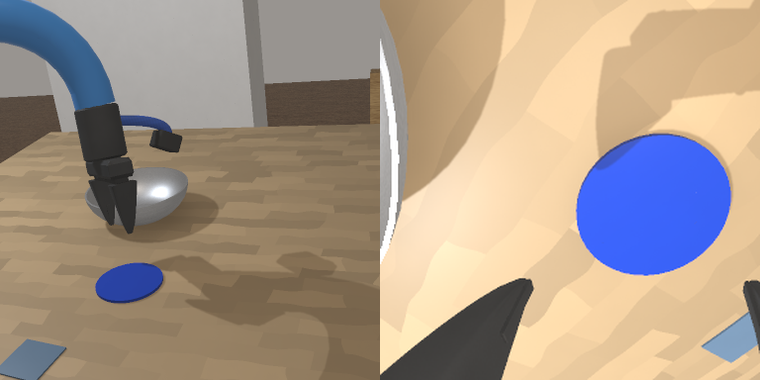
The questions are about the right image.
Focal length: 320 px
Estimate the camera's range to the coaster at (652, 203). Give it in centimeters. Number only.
17
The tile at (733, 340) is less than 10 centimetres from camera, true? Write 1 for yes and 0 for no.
0
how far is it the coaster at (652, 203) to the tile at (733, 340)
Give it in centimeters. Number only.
17
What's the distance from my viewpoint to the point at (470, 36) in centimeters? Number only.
14
